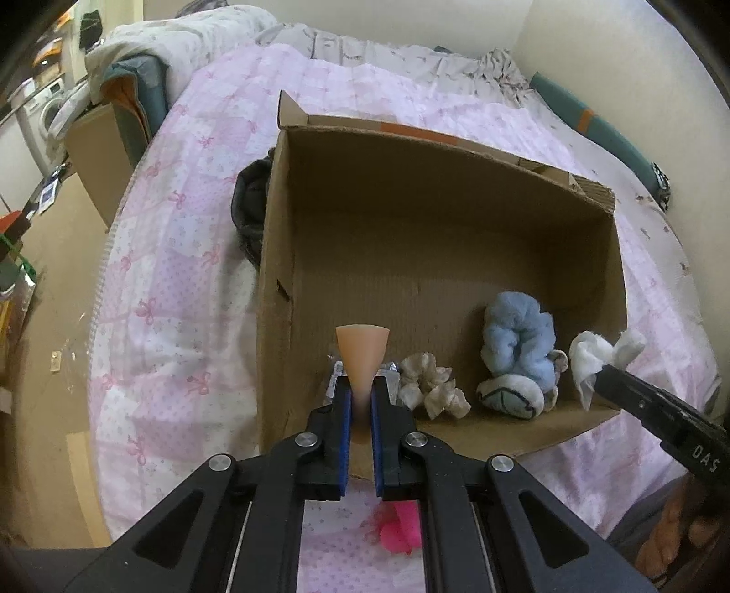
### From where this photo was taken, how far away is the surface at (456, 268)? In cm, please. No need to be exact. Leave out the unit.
24

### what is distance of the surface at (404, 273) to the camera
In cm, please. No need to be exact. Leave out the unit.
23

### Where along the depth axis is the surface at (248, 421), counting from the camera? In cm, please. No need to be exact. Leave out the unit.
18

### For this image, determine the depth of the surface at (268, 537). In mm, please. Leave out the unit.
40

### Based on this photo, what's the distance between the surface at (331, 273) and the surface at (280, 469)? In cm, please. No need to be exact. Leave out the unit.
18

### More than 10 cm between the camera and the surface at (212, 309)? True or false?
True

